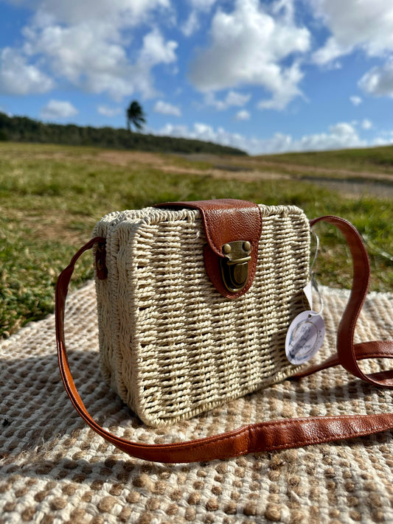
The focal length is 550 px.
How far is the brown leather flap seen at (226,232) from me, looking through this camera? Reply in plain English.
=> Close to 44.0 cm.
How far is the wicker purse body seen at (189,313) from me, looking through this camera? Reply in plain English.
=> Close to 43.5 cm.
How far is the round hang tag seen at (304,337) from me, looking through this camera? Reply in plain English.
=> Close to 51.3 cm.
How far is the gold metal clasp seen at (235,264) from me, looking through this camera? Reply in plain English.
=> Close to 44.0 cm.
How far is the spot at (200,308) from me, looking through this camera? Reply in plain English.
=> Close to 44.0 cm.
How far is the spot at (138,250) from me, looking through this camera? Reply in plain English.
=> Close to 40.2 cm.
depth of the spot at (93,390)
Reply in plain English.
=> Its depth is about 48.2 cm.
